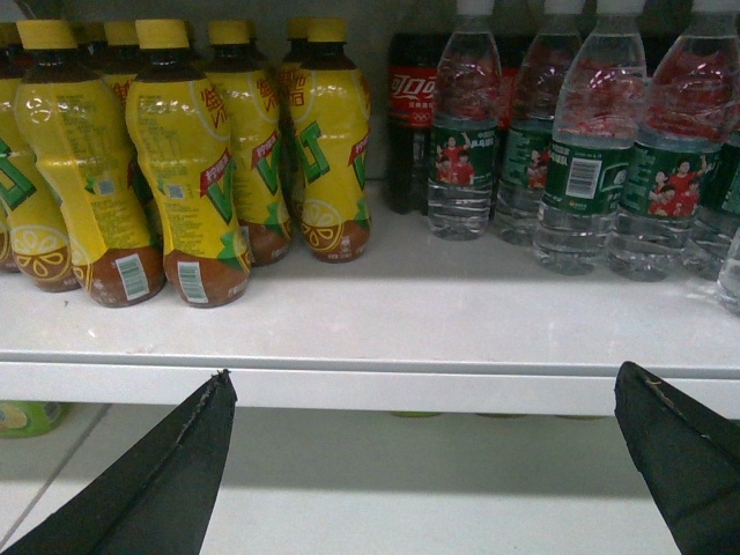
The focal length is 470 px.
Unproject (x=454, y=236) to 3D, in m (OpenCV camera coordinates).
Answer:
(0.078, -0.054, 0.485)

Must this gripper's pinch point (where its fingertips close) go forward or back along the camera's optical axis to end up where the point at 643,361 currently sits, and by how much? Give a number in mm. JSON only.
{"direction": "forward", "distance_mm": 222}

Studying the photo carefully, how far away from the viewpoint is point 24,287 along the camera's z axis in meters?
0.41

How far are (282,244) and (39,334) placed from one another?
203 millimetres

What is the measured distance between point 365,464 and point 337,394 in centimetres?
26.6

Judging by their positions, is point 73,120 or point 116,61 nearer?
point 73,120

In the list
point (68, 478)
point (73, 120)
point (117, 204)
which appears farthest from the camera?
point (68, 478)

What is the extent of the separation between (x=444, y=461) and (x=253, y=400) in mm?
310

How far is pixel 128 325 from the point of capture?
0.36 meters

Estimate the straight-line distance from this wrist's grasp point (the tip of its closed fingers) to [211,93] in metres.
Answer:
0.29

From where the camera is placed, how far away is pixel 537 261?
443 mm

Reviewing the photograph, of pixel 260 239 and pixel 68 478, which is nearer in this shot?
pixel 260 239

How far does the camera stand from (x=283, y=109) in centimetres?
39.2

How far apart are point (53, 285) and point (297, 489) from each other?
1.060ft

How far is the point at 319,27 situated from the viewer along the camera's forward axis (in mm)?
356

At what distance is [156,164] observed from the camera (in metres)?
0.31

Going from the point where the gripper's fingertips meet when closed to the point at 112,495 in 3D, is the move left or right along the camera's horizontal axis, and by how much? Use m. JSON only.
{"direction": "left", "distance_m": 0.047}

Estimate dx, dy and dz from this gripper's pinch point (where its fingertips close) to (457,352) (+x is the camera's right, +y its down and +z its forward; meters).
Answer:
(0.046, 0.023, 0.230)

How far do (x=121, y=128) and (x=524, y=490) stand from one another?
0.52 metres

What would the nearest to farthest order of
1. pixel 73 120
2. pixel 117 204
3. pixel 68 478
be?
pixel 73 120
pixel 117 204
pixel 68 478

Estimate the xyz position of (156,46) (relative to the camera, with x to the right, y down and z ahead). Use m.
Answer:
(-0.142, -0.153, 0.292)

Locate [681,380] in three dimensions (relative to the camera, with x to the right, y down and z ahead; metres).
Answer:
(0.205, 0.063, 0.313)

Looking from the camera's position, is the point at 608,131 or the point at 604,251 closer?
the point at 608,131

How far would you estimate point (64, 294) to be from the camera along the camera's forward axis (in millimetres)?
395

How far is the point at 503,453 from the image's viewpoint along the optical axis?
1.843 ft

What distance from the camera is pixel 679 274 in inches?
16.74

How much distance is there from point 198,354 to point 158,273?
0.325ft
